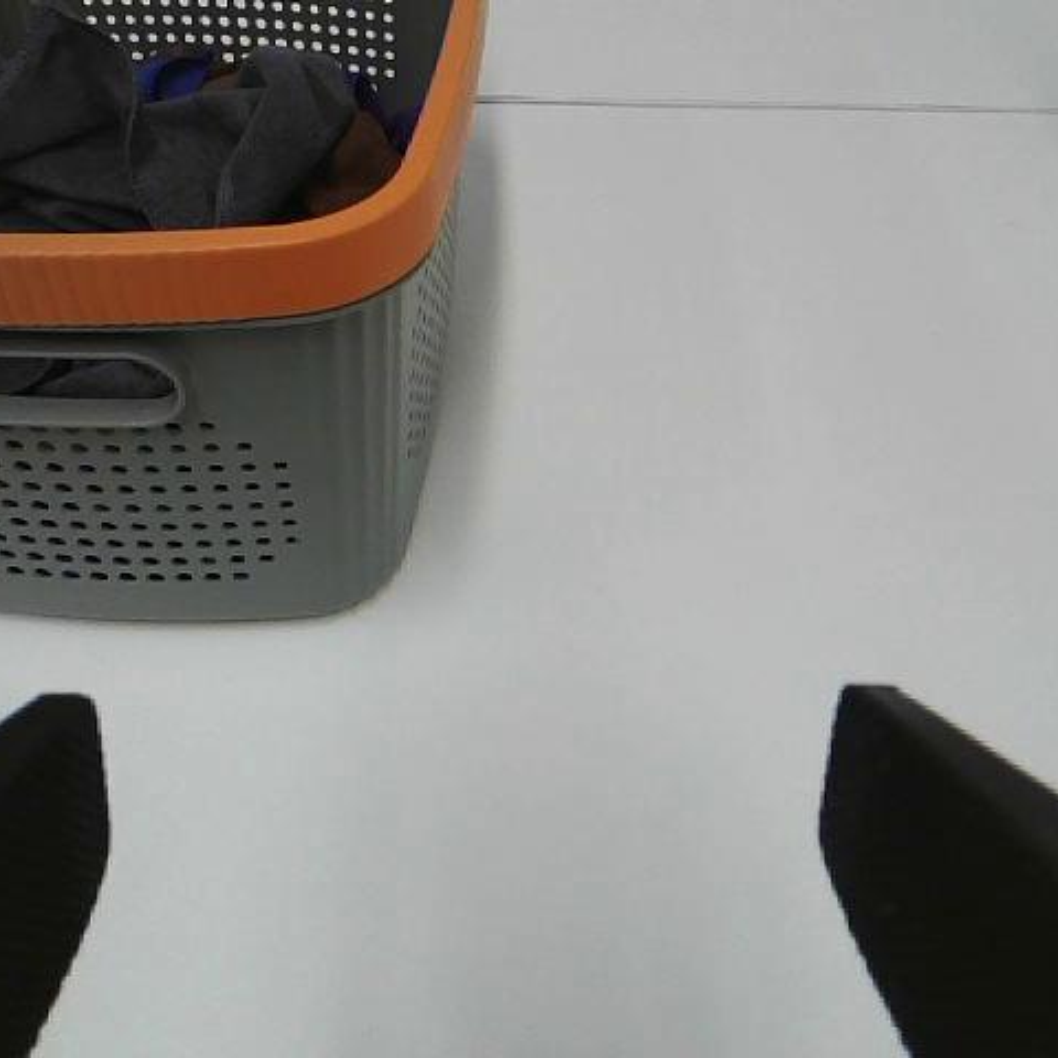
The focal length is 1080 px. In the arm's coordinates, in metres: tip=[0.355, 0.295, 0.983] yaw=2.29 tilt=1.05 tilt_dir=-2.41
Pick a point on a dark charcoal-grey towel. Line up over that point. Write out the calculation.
Dark charcoal-grey towel: at (95, 137)
Where the gripper would land: below the image
Error right in the image ≈ -0.157 m
Error up in the image ≈ 0.361 m
Image right, in the arm's axes = (cos(yaw), sin(yaw)) = (cos(2.29), sin(2.29)) = (-0.659, 0.752)
Image up, in the arm's axes = (-sin(yaw), cos(yaw)) = (-0.752, -0.659)
Move = error right × image right + error up × image up = -0.157 × (-0.659, 0.752) + 0.361 × (-0.752, -0.659) = (-0.168, -0.356) m
Target = tip + move = (0.355, 0.295) + (-0.168, -0.356) = (0.187, -0.061) m
Distance to move = √((-0.168)² + (-0.356)²) = 0.394 m
Lined up already (within 0.02 m)? 0.394 ≥ 0.02, so no
